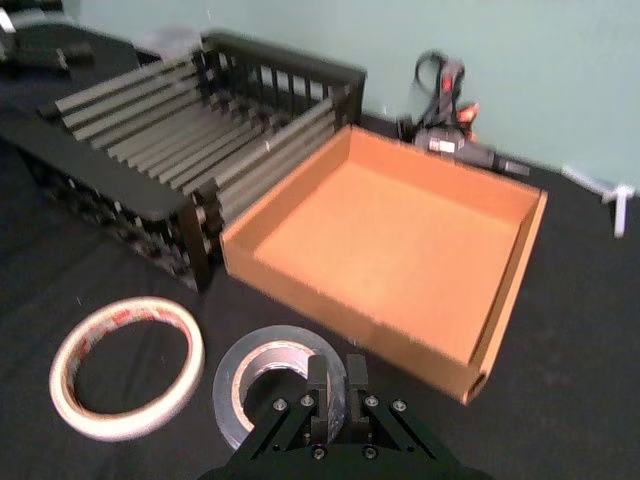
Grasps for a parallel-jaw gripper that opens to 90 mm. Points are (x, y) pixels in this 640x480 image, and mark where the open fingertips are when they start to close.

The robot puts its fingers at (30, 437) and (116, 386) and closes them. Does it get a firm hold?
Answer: Yes

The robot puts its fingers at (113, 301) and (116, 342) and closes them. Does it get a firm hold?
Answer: No

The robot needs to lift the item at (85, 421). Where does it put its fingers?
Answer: [[40, 421], [97, 386]]

